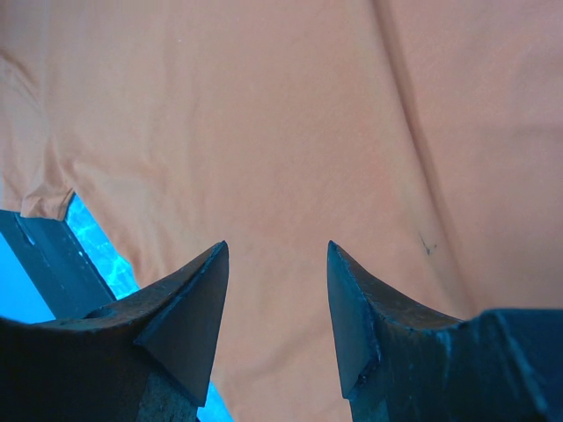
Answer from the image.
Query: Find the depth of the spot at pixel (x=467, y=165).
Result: Relative to the camera, the spot at pixel (x=467, y=165) sits at a depth of 20.7 cm.
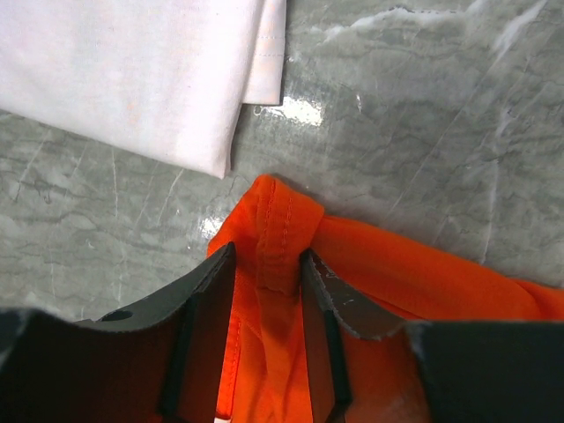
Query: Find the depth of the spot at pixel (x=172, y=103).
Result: Relative to the camera, the spot at pixel (x=172, y=103) sits at a depth of 13.9 cm.
